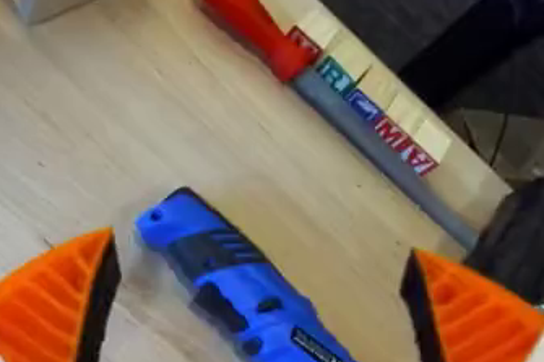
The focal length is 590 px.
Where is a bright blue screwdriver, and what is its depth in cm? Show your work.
Position in the image: (270, 330)
Endpoints: (249, 360), (311, 302)
Size in the image = sqrt((311 - 249)^2 + (360 - 302)^2) = 85 px
Actual size ≈ 5.1 cm
Distance from the camera = focal length * actual size / size in the image = 590 * 5.1 / 85 = 35.4 cm
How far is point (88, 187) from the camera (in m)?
0.364
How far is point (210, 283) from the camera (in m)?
0.345
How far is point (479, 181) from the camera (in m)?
0.521
